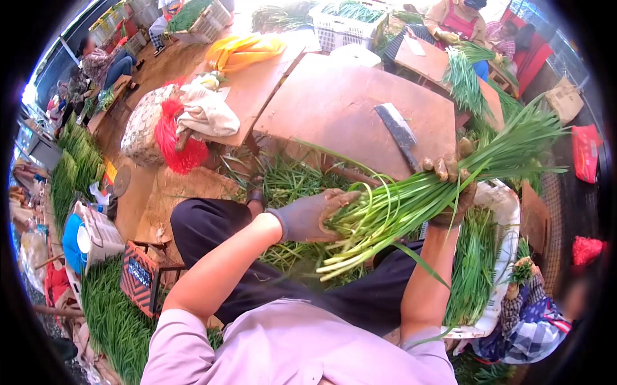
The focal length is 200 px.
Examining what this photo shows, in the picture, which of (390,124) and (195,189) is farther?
(195,189)

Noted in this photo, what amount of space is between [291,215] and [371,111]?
440 millimetres

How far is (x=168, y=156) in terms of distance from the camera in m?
0.620

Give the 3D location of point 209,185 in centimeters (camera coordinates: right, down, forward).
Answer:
(-52.7, -3.3, 93.3)

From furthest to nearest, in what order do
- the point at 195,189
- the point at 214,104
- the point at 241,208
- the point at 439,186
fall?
the point at 195,189 → the point at 241,208 → the point at 214,104 → the point at 439,186

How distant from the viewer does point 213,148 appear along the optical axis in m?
0.978

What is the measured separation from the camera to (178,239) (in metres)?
0.386

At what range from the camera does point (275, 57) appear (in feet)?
2.160

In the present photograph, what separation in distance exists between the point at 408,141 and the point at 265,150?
2.323ft

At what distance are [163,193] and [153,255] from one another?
36.5 centimetres

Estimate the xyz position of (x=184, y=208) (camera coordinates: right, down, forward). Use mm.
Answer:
(-308, 41, 407)

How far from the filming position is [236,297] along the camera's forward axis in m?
0.418

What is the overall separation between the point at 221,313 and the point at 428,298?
1.705 ft

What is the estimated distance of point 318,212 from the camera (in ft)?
1.084

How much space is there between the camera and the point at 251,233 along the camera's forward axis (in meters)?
0.296

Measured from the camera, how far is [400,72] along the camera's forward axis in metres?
1.065

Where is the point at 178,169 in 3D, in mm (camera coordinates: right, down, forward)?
(-546, -92, 682)

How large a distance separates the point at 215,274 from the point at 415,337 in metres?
0.379

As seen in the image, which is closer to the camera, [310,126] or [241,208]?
[310,126]

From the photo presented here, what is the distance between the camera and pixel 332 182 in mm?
901

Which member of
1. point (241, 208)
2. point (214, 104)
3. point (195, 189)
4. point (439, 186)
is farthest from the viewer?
point (195, 189)

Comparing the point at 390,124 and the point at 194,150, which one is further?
the point at 194,150

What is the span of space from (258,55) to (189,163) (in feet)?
1.707
